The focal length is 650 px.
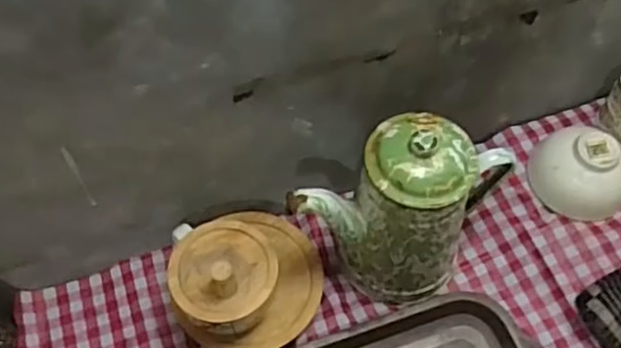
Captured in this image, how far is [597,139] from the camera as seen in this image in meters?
0.677

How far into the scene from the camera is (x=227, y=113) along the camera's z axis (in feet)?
1.840

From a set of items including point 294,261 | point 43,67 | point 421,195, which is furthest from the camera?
point 294,261

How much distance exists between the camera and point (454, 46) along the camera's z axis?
594 millimetres

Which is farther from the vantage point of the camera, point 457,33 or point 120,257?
point 120,257

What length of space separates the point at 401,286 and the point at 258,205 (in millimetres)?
174

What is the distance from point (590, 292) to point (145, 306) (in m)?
0.451

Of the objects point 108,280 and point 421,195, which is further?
point 108,280

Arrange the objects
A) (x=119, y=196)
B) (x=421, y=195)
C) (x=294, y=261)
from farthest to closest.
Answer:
1. (x=294, y=261)
2. (x=119, y=196)
3. (x=421, y=195)

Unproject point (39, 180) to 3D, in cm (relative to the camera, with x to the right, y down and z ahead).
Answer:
(-22.8, 0.5, 54.7)

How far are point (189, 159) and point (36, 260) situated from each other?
0.206 m

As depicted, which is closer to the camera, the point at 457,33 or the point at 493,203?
the point at 457,33

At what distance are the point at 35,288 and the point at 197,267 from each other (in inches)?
8.34

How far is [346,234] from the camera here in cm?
59.9

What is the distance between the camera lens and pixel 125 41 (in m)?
0.458

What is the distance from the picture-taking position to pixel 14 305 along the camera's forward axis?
0.648 m

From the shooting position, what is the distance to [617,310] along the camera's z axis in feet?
2.071

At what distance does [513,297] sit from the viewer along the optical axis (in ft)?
2.235

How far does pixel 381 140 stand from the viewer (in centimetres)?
56.0

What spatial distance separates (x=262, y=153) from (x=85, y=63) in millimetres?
210

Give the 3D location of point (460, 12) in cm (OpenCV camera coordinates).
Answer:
(12.8, -13.8, 55.7)

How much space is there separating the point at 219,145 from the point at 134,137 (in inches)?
3.24

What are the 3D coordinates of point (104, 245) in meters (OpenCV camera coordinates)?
(-0.215, 0.075, 0.677)
